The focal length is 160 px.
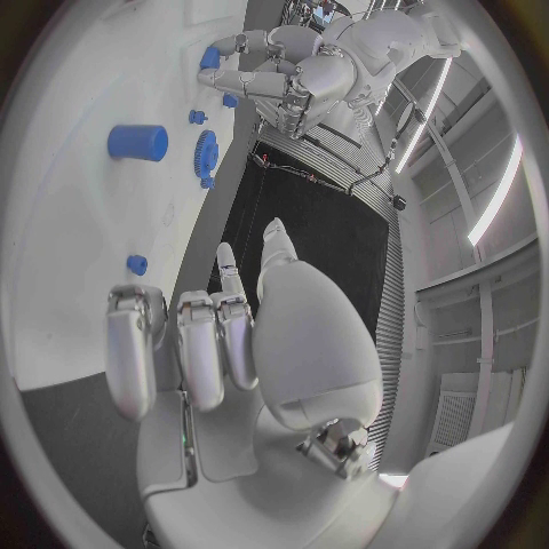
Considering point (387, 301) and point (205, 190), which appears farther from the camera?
point (387, 301)

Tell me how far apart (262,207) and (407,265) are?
1796 millimetres

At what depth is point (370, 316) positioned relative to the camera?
110.4 centimetres

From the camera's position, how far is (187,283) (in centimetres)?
29.8

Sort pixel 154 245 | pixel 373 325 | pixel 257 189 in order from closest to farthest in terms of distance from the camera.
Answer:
pixel 154 245 < pixel 257 189 < pixel 373 325

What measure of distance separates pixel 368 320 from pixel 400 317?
64.8 cm

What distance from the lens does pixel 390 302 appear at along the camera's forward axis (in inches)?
50.28

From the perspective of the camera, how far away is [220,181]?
1.132 ft

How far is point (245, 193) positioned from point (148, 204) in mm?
869

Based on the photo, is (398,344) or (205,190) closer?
(205,190)

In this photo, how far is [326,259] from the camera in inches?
40.35

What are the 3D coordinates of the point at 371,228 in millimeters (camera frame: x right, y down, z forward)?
(874, -325, 1149)

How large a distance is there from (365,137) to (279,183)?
214.8 centimetres

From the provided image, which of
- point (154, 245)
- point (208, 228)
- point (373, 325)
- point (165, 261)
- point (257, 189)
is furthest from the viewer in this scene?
point (373, 325)

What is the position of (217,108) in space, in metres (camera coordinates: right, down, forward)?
(-0.084, -0.213, 0.183)

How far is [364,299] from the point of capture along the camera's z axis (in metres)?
1.094

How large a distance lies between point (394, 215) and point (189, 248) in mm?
2113

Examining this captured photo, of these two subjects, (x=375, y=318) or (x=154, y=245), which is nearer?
(x=154, y=245)

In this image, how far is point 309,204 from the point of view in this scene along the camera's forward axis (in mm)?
1016

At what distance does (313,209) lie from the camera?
1023 millimetres

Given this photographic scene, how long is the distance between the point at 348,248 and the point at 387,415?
1.560 meters

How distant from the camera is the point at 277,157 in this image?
95.7 cm

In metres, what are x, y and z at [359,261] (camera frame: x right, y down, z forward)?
(0.706, -0.086, 1.100)
